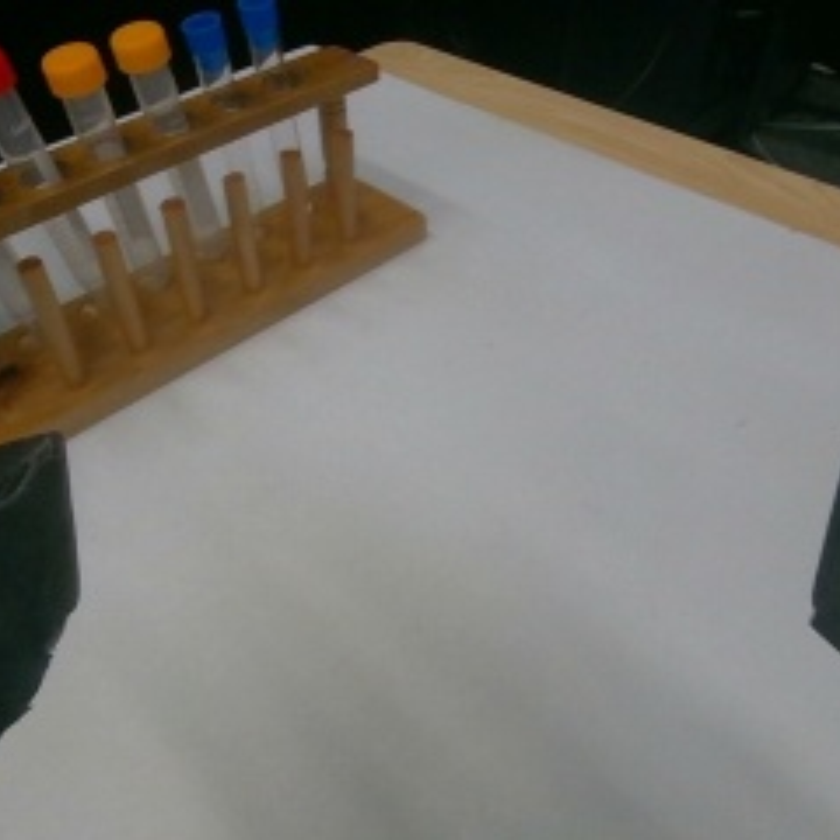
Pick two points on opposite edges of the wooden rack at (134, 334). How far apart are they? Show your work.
Real size ≈ 8.9 cm
Edge pixels: (113, 163), (192, 365)
Size in pixels = √((192 - 113)² + (365 - 163)²) = 217 px
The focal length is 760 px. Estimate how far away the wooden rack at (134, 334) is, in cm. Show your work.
Distance from the camera = focal length · real size / size in pixels = 760 · 8.9 / 217 = 31.2 cm
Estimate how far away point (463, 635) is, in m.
0.246
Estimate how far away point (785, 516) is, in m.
0.273
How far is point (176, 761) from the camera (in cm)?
22.2
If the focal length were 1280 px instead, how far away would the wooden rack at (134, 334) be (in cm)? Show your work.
Distance from the camera = focal length · real size / size in pixels = 1280 · 8.9 / 217 = 52.5 cm
